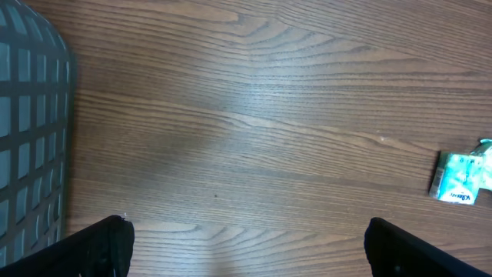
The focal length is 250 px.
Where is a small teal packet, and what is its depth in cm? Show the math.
Location: (457, 183)
Edges: (453, 202), (461, 154)
Size in the image = sqrt((461 - 453)^2 + (202 - 154)^2) = 49 px
Physical size ≈ 7.6 cm
Depth = focal length * physical size / size in the image = 250 * 7.6 / 49 = 38.8 cm
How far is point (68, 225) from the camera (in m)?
0.323
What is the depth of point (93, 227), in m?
0.081
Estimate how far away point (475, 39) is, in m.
0.364
